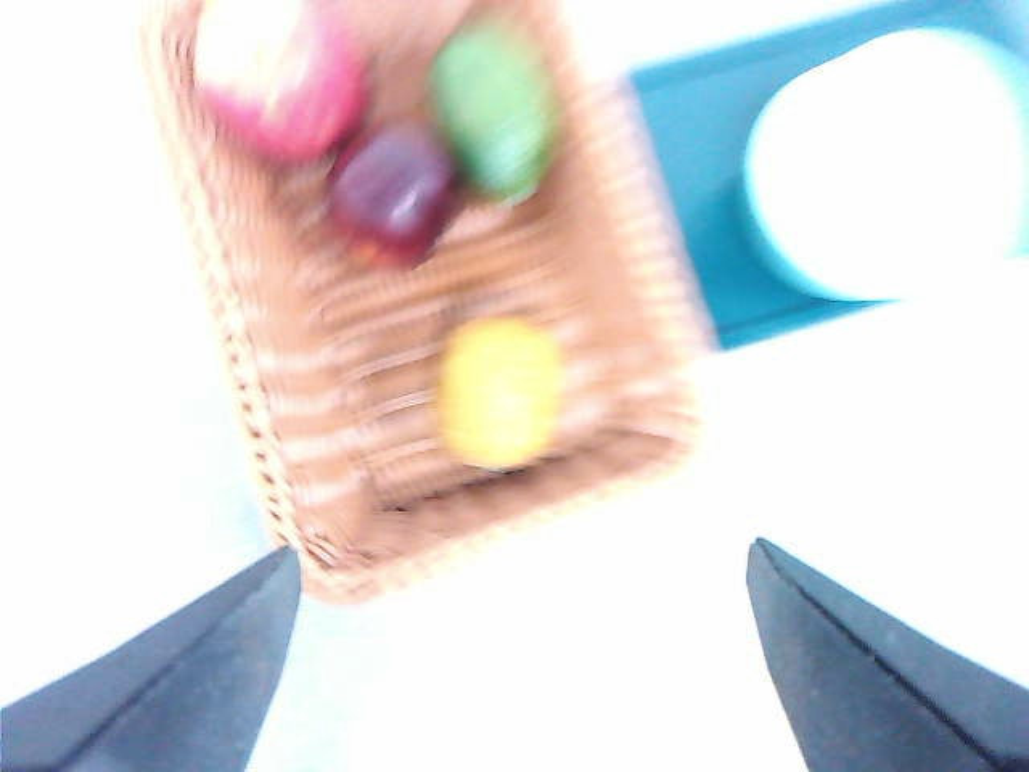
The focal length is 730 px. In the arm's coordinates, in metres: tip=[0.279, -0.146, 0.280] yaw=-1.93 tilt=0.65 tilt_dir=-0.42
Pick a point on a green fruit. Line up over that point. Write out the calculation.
Green fruit: at (494, 100)
Where the gripper would land: (505, 590)
Error right in the picture ~ -0.008 m
Error up in the picture ~ 0.223 m
Picture right, in the arm's axes = (cos(yaw), sin(yaw)) = (cos(-1.93), sin(-1.93)) = (-0.352, -0.936)
Picture up, in the arm's axes = (-sin(yaw), cos(yaw)) = (0.936, -0.352)
Move = error right * picture right + error up * picture up = -0.008 * (-0.352, -0.936) + 0.223 * (0.936, -0.352) = (0.212, -0.071) m
Target = tip + move = (0.279, -0.146) + (0.212, -0.071) = (0.491, -0.217) m
Distance to move = sqrt(0.212**2 + (-0.071)**2) = 0.224 m
Lined up already (within 0.02 m)? 0.224 >= 0.02, so no
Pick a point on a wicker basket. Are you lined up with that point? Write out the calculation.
Wicker basket: at (330, 341)
Where the gripper would land: (505, 590)
Error right in the picture ~ -0.091 m
Error up in the picture ~ 0.124 m
Picture right, in the arm's axes = (cos(yaw), sin(yaw)) = (cos(-1.93), sin(-1.93)) = (-0.352, -0.936)
Picture up, in the arm's axes = (-sin(yaw), cos(yaw)) = (0.936, -0.352)
Move = error right * picture right + error up * picture up = -0.091 * (-0.352, -0.936) + 0.124 * (0.936, -0.352) = (0.148, 0.042) m
Target = tip + move = (0.279, -0.146) + (0.148, 0.042) = (0.427, -0.104) m
Distance to move = sqrt(0.148**2 + 0.042**2) = 0.154 m
Lined up (within 0.02 m)? 0.154 >= 0.02, so no
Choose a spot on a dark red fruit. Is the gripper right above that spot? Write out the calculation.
Dark red fruit: at (394, 184)
Where the gripper would land: (505, 590)
Error right in the picture ~ -0.053 m
Error up in the picture ~ 0.177 m
Picture right, in the arm's axes = (cos(yaw), sin(yaw)) = (cos(-1.93), sin(-1.93)) = (-0.352, -0.936)
Picture up, in the arm's axes = (-sin(yaw), cos(yaw)) = (0.936, -0.352)
Move = error right * picture right + error up * picture up = -0.053 * (-0.352, -0.936) + 0.177 * (0.936, -0.352) = (0.184, -0.013) m
Target = tip + move = (0.279, -0.146) + (0.184, -0.013) = (0.463, -0.159) m
Distance to move = sqrt(0.184**2 + (-0.013)**2) = 0.184 m
Lined up (within 0.02 m)? 0.184 >= 0.02, so no
